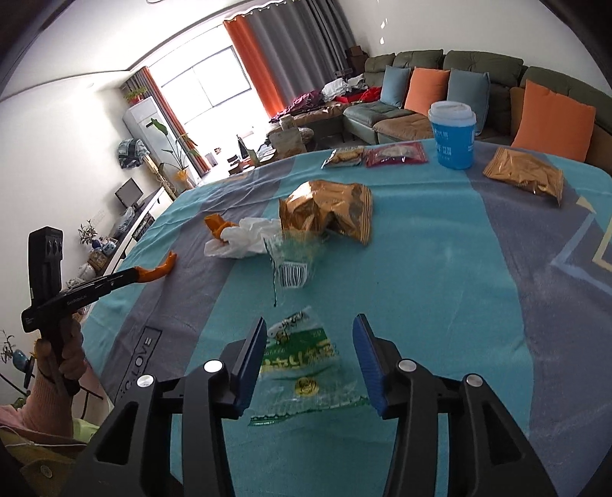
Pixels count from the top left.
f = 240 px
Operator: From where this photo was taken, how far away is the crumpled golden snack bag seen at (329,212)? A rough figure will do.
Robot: around 20 cm
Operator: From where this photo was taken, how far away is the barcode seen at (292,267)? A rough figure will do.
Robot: around 17 cm
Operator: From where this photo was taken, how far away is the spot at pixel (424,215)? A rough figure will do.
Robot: around 19 cm
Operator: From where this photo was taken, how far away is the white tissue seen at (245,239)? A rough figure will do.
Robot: around 22 cm
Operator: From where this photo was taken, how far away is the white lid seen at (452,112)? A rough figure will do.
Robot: around 18 cm
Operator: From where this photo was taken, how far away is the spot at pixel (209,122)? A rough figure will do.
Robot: around 334 cm
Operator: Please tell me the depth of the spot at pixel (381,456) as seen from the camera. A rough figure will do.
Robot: around 9 cm
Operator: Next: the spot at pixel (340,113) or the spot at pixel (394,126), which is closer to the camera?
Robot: the spot at pixel (394,126)
